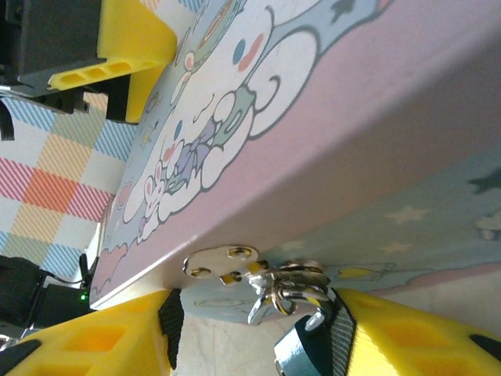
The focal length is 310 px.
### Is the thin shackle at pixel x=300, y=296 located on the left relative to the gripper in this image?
no

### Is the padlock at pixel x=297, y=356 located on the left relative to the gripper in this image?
no

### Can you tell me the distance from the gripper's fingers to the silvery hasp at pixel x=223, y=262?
It measures 3 centimeters.

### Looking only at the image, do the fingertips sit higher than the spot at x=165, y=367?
Yes.

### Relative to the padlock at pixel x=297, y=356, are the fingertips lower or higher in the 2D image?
In the 2D image, the fingertips appear higher than the padlock at pixel x=297, y=356.

